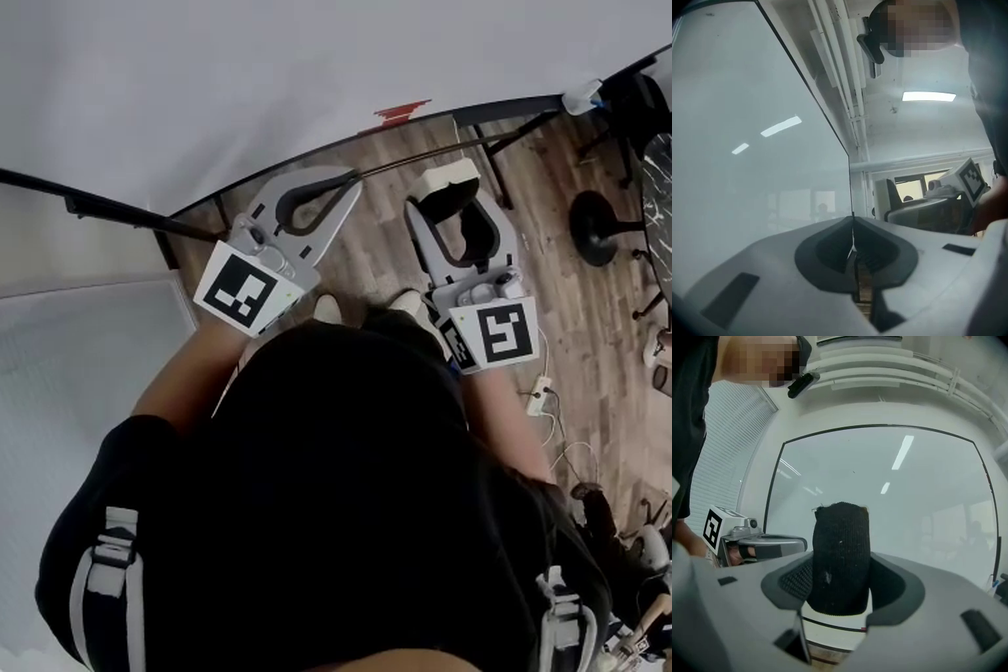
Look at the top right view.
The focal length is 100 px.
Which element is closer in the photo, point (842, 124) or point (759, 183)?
point (759, 183)

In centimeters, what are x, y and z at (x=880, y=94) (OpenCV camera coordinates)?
(86.9, -165.9, 183.5)

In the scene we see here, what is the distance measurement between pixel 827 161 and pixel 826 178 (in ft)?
0.301

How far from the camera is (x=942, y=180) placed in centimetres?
13.3

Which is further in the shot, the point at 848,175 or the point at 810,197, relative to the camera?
the point at 848,175

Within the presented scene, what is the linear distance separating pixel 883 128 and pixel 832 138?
2.830 metres

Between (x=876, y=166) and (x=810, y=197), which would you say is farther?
(x=876, y=166)

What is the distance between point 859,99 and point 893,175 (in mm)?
2088

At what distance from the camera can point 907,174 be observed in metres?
2.460

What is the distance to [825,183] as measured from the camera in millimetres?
484

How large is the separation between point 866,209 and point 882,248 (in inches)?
97.83

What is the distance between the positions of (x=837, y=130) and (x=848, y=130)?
98.5cm

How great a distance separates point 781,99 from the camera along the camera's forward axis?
244mm

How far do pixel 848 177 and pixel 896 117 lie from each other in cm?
262.8

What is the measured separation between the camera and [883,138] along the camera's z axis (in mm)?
2756

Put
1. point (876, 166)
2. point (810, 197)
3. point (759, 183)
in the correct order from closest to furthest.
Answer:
point (759, 183), point (810, 197), point (876, 166)

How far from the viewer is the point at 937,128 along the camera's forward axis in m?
2.379

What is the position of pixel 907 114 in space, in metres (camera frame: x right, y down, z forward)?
(1.857, -1.544, 2.245)

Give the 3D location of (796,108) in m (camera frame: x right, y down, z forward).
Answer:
(-0.156, -0.206, 0.315)

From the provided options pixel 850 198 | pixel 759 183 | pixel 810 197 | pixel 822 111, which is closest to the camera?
pixel 759 183

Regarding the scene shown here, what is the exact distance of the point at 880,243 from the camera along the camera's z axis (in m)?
0.062

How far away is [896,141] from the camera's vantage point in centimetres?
261.6

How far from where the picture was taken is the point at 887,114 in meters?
2.398
